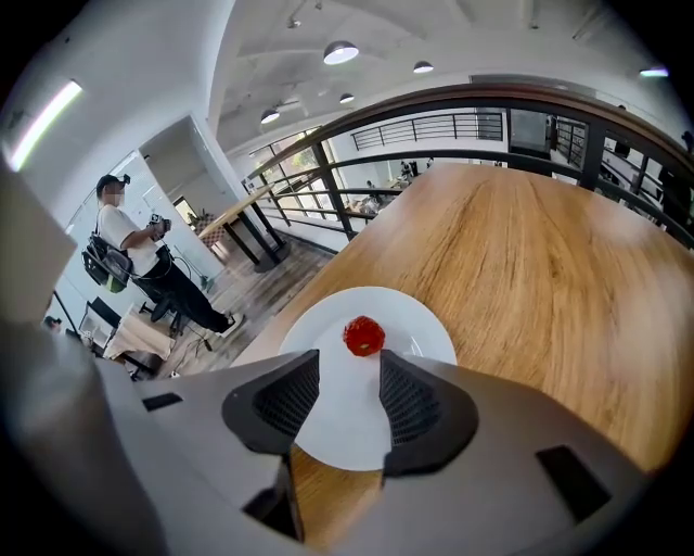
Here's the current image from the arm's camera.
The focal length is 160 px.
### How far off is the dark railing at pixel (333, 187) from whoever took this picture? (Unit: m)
~0.99m

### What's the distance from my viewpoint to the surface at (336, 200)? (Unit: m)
~1.05m

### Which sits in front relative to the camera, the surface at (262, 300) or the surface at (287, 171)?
The surface at (262, 300)

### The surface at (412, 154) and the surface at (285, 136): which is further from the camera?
The surface at (285, 136)

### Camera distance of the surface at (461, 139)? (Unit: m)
~3.09m

